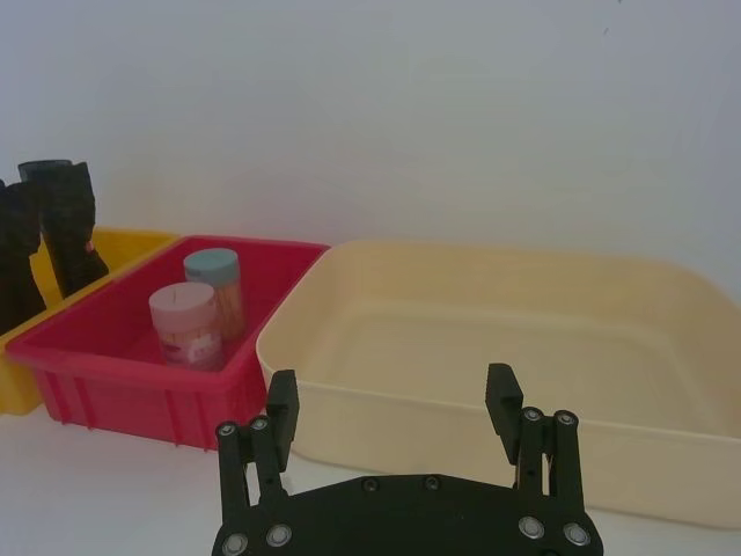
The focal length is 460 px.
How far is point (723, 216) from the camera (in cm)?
45.4
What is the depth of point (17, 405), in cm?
35.7
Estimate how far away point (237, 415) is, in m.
0.311
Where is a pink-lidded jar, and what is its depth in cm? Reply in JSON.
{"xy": [183, 307], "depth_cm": 35.0}
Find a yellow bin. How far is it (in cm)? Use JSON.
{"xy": [122, 248], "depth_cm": 54.3}
